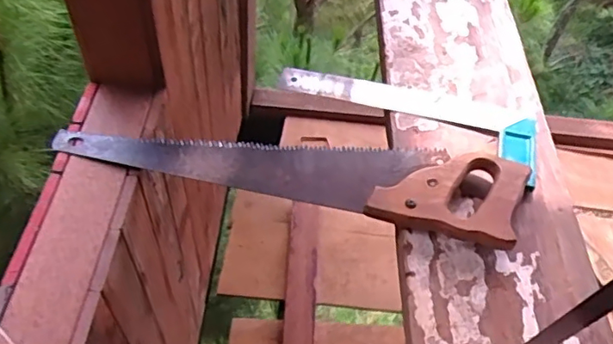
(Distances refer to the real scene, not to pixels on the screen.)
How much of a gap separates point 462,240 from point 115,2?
0.431 m

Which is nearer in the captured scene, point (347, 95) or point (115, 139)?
point (115, 139)

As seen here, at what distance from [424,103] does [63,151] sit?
16.09 inches

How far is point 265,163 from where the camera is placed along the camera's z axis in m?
0.587

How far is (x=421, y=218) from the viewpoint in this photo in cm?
53.9

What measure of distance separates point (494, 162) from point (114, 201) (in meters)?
0.394

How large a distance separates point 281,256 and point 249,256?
0.237ft

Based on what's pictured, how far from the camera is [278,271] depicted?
121.6 centimetres

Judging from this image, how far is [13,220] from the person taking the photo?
4.502 ft

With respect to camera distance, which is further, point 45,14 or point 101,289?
point 45,14

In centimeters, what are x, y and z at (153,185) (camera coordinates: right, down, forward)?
(-18.3, 1.6, 67.0)

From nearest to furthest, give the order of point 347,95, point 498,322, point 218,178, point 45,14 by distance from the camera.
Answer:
point 498,322
point 218,178
point 347,95
point 45,14

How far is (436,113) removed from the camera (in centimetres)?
64.7

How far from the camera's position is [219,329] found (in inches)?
97.49

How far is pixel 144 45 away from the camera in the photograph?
0.632m

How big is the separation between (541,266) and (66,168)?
495mm

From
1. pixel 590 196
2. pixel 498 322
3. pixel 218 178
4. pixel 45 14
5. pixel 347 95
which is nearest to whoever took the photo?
pixel 498 322

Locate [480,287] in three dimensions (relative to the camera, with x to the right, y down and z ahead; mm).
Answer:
(163, 108, 522)

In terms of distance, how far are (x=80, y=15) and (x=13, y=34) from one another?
79.8 cm

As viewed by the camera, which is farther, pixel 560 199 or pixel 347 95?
pixel 347 95

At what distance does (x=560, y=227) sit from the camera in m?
0.574

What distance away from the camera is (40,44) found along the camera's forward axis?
4.181 feet

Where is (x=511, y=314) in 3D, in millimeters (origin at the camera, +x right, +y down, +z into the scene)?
(187, 130, 508)
